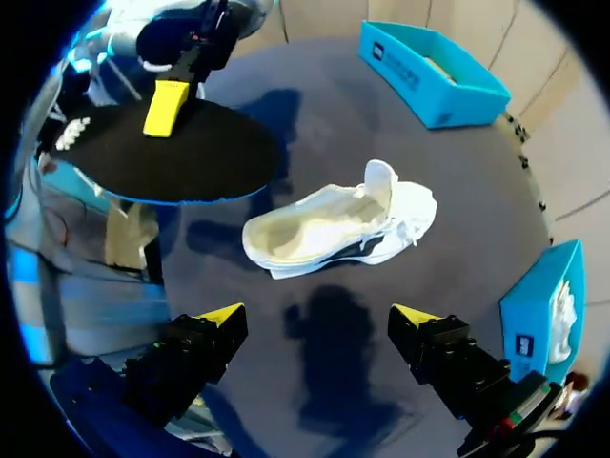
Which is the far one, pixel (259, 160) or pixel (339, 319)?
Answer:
pixel (339, 319)
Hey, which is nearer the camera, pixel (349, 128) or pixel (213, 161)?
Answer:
pixel (213, 161)
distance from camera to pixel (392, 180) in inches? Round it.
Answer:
approximately 7 in
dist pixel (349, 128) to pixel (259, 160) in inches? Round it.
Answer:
approximately 12 in
